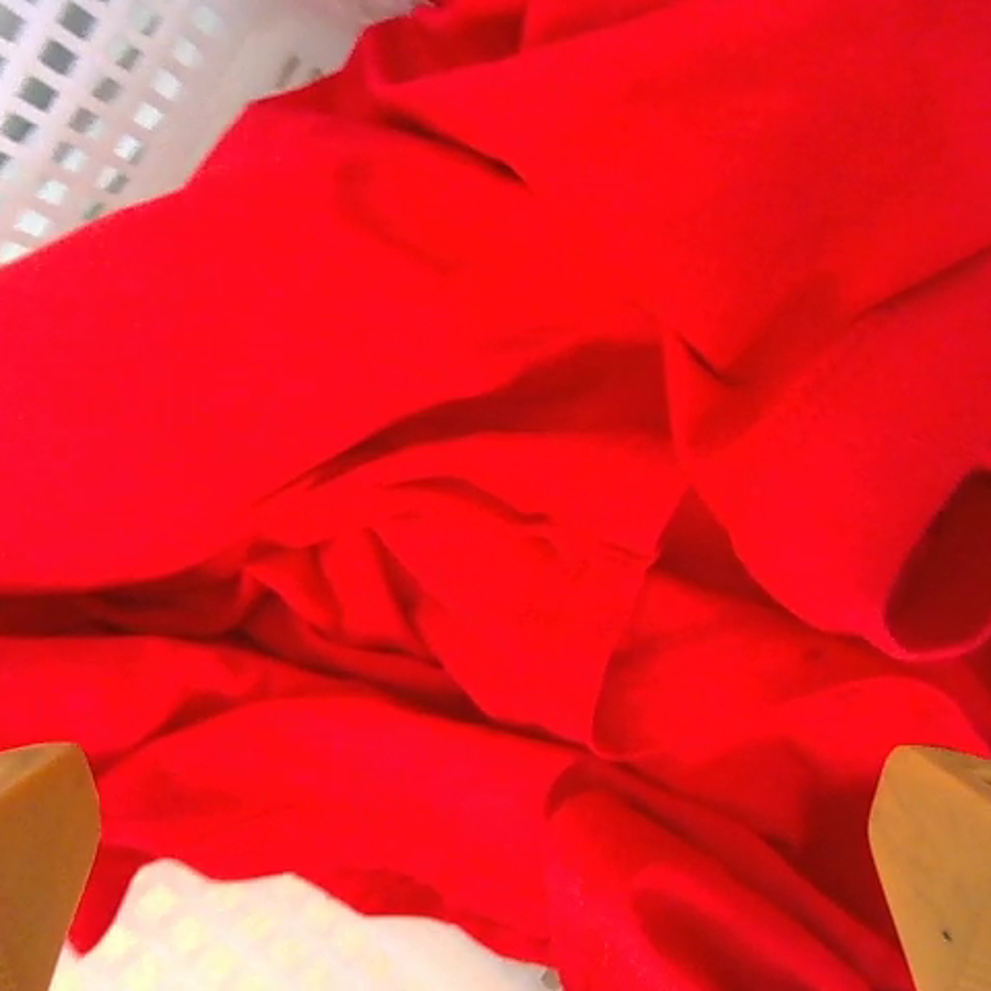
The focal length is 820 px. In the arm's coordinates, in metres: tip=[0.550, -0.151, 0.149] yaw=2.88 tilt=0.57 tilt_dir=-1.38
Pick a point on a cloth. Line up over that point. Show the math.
Cloth: at (488, 504)
Where the gripper would land: (576, 679)
Offset right in the image ≈ -0.021 m
Offset up in the image ≈ 0.034 m
Image right, in the arm's axes = (cos(yaw), sin(yaw)) = (cos(2.88), sin(2.88)) = (-0.966, 0.259)
Image up, in the arm's axes = (-sin(yaw), cos(yaw)) = (-0.259, -0.966)
Move = offset right × image right + offset up × image up = -0.021 × (-0.966, 0.259) + 0.034 × (-0.259, -0.966) = (0.011, -0.038) m
Target = tip + move = (0.550, -0.151) + (0.011, -0.038) = (0.561, -0.189) m
Distance to move = √(0.011² + (-0.038)²) = 0.040 m
Already lined up (within 0.02 m)? 0.040 ≥ 0.02, so no
